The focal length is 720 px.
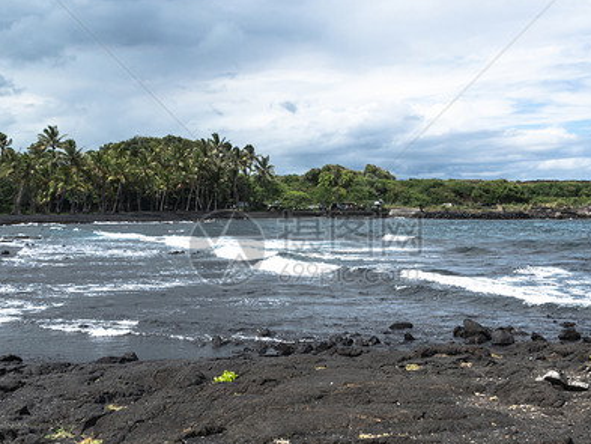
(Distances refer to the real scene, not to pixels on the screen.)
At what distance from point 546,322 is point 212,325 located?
7.68m

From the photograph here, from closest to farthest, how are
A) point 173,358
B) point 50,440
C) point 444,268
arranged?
point 50,440
point 173,358
point 444,268

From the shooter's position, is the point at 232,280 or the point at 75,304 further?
the point at 232,280

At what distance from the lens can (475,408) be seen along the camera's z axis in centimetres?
775

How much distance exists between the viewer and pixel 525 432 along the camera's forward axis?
6.81m

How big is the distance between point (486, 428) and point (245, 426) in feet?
7.78

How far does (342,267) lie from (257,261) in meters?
5.54

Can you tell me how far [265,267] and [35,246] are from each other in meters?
20.7

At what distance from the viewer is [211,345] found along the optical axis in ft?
46.1

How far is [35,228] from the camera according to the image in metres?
76.0

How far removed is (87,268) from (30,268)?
232cm

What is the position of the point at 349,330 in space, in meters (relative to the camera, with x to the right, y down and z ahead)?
(1.21, 2.42, 15.89)

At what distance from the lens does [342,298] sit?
21282mm

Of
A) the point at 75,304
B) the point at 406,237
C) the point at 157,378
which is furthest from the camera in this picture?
the point at 406,237

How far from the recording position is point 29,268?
99.7ft

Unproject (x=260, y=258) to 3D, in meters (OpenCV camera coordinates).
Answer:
(-1.78, 1.91, 37.17)

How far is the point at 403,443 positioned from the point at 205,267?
84.8ft

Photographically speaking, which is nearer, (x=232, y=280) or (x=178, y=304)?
(x=178, y=304)

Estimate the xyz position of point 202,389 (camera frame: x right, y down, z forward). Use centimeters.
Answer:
(-115, 207, 884)

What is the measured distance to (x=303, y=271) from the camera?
3000 centimetres

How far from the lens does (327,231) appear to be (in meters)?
78.2

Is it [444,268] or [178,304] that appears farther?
[444,268]

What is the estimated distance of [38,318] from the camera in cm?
1705
